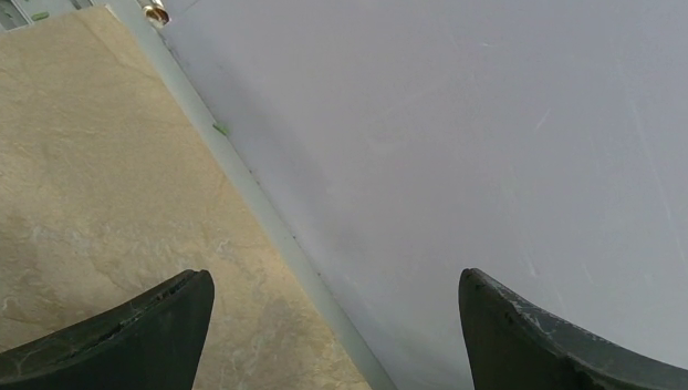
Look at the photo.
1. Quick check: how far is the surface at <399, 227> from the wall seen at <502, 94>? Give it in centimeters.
~8.4 centimeters.
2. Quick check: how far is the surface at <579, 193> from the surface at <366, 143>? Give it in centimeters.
~8.9 centimeters.
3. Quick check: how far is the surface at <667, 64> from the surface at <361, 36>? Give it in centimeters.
~10.4 centimeters.
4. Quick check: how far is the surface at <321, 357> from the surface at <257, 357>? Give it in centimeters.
~4.0 centimeters.
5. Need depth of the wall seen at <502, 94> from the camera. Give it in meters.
~0.171 meters.
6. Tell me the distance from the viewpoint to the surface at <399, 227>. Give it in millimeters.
~230 millimeters.
